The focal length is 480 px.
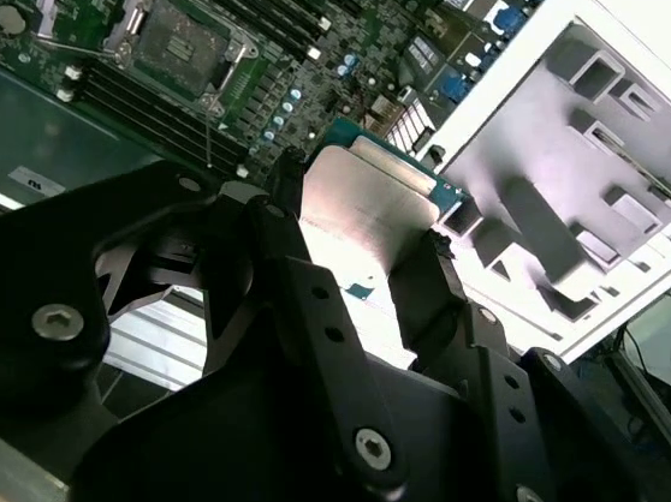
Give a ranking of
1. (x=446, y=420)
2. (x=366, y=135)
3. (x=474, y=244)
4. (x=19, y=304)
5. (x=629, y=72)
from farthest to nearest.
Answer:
(x=474, y=244)
(x=629, y=72)
(x=366, y=135)
(x=446, y=420)
(x=19, y=304)

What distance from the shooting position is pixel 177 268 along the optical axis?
10.3cm

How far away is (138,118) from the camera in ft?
1.269

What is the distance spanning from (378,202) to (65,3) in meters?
0.336

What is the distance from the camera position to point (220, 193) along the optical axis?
0.373 ft

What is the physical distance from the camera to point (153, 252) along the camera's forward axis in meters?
0.100

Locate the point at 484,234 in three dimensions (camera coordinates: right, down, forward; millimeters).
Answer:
(145, -16, 470)

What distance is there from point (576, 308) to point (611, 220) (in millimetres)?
94

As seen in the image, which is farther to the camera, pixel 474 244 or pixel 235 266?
pixel 474 244

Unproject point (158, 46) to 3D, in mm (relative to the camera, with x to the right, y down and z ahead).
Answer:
(-135, -156, 356)

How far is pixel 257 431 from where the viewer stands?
0.067 metres

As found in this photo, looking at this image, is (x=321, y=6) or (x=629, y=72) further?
(x=629, y=72)

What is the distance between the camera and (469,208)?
1.415 feet

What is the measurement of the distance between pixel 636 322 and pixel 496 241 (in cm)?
129.6

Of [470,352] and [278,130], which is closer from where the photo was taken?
[470,352]

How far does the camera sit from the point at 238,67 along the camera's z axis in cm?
36.9

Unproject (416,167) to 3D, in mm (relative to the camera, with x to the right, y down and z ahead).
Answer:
(24, -25, 141)

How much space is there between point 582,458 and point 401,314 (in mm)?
63

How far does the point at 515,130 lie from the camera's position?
1.364 feet

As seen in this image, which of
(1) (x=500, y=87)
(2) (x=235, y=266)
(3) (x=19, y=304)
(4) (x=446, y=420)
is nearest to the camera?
(3) (x=19, y=304)

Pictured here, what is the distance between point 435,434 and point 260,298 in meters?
0.039

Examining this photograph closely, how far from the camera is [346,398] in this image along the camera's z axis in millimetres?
68
